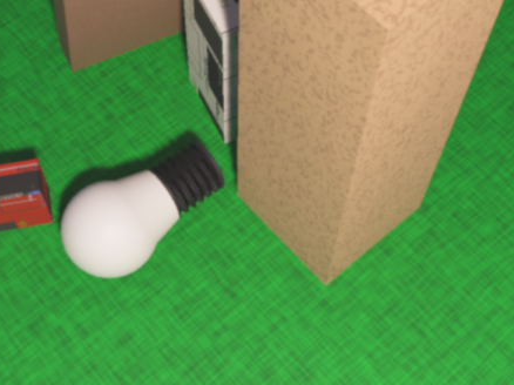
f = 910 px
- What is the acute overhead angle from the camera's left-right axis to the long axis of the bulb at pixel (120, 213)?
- 38°.
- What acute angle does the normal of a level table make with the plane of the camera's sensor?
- 63°.
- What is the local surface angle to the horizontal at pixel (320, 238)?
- 90°.
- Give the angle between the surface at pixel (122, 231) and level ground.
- 35°.
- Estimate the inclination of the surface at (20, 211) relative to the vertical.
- 0°.
